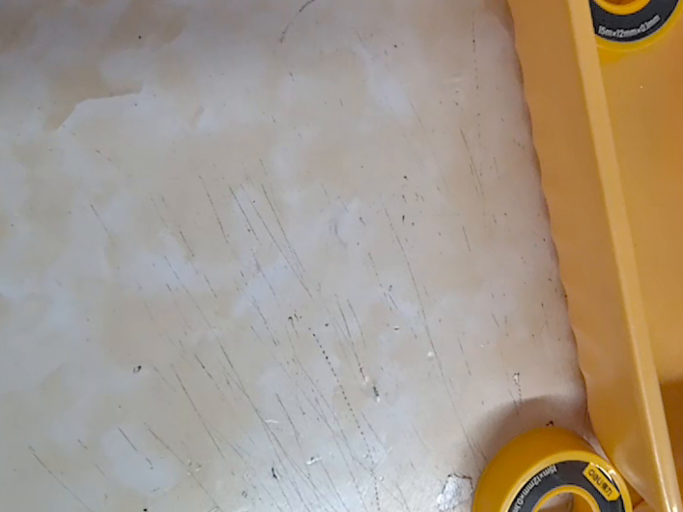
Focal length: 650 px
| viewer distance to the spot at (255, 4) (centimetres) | 20.0 |
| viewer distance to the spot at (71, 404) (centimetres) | 20.6 |
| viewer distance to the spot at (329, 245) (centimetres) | 21.3 |
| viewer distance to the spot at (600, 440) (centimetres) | 22.8 |
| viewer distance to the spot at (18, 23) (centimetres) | 19.1 |
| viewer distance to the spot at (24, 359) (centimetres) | 20.2 |
